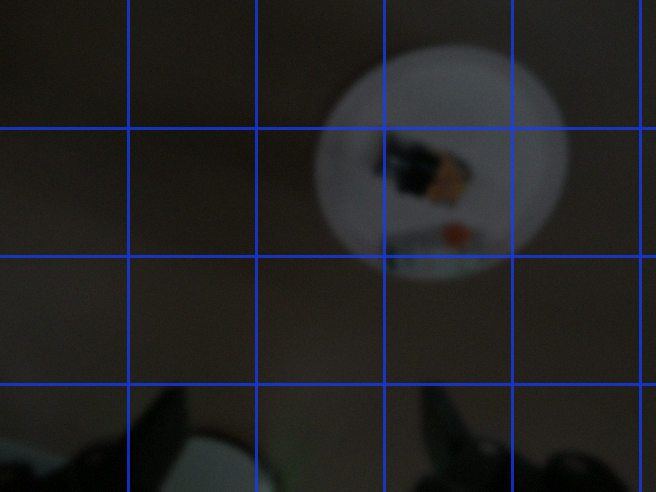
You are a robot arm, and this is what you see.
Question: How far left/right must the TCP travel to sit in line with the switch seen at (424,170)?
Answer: 3.1in to the right

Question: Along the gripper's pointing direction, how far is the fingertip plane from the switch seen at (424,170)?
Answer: 5.2in

